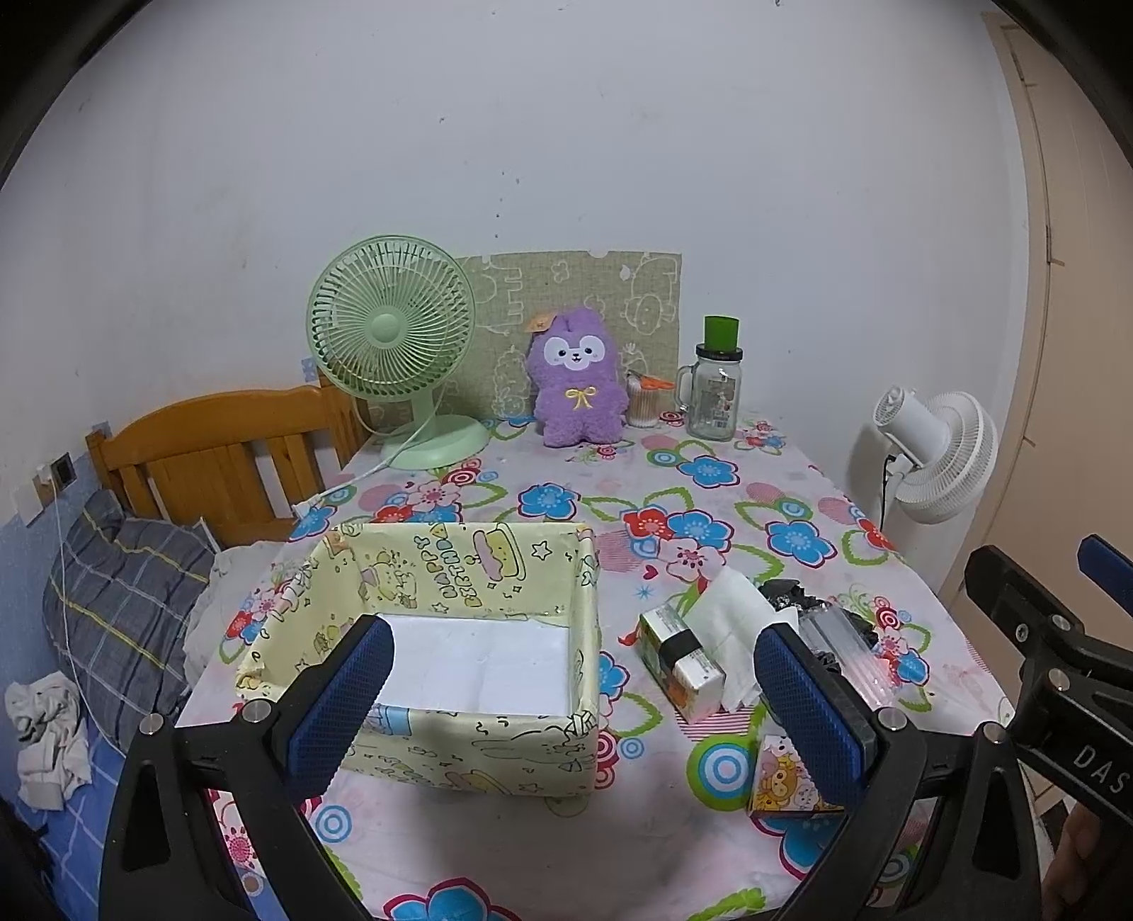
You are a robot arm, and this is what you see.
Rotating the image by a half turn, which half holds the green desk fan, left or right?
Right

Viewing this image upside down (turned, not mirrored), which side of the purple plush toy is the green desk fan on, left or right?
Right

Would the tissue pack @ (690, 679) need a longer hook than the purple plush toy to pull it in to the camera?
No

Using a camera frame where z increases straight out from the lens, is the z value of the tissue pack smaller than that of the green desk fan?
Yes

